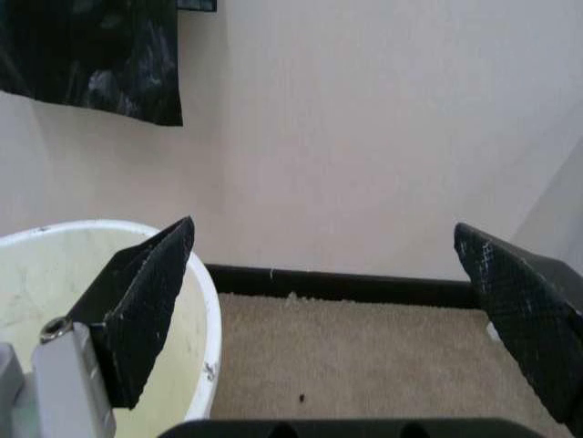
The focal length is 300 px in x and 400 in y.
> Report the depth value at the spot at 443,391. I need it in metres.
0.497m.
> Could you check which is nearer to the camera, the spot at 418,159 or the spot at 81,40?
The spot at 81,40.
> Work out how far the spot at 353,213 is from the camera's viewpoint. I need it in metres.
0.567m.
